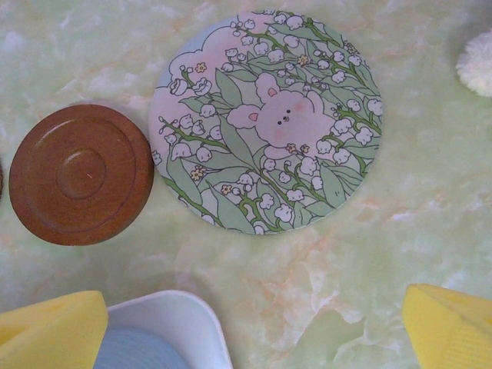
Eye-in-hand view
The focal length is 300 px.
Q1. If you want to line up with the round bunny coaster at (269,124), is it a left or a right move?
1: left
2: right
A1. 2: right

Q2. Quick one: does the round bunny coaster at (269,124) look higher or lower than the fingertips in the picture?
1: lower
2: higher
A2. 2: higher

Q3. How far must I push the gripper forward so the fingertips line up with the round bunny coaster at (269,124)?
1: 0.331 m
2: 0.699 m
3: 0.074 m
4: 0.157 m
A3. 4: 0.157 m

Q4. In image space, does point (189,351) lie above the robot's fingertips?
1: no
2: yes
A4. 1: no

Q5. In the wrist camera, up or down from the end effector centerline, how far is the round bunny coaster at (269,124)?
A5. Up: 0.019 m.

